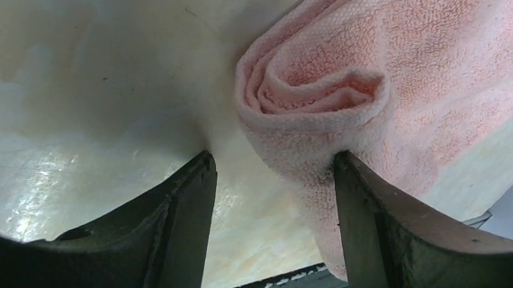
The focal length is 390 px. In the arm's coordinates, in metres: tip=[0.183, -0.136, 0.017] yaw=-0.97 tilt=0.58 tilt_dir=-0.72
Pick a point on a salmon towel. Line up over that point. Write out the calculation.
Salmon towel: at (450, 27)
Where the gripper would land: (272, 159)
Gap right in the picture ≈ 0.077 m
Gap up in the picture ≈ 0.037 m
Picture right, in the arm's axes = (cos(yaw), sin(yaw)) = (cos(-0.97), sin(-0.97)) = (0.565, -0.825)
Picture up, in the arm's axes = (-sin(yaw), cos(yaw)) = (0.825, 0.565)
Move = gap right * picture right + gap up * picture up = 0.077 * (0.565, -0.825) + 0.037 * (0.825, 0.565) = (0.074, -0.043) m
Target = tip + move = (0.183, -0.136) + (0.074, -0.043) = (0.257, -0.179) m
Length of the move = sqrt(0.074^2 + (-0.043)^2) = 0.086 m
Lined up before the move (within 0.02 m)? 0.086 >= 0.02, so no
